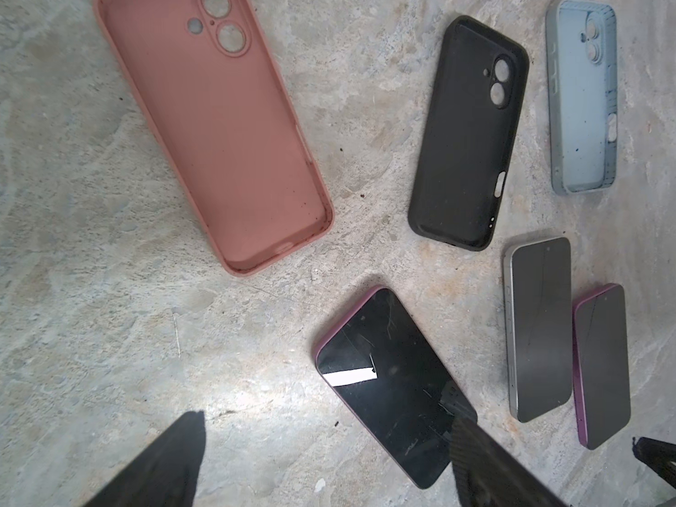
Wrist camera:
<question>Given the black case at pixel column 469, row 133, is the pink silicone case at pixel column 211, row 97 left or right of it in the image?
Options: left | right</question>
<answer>left</answer>
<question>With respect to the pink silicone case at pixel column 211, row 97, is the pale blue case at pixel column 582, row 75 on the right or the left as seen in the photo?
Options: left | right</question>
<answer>right</answer>
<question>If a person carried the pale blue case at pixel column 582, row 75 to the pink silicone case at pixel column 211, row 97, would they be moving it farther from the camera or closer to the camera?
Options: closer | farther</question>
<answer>closer</answer>
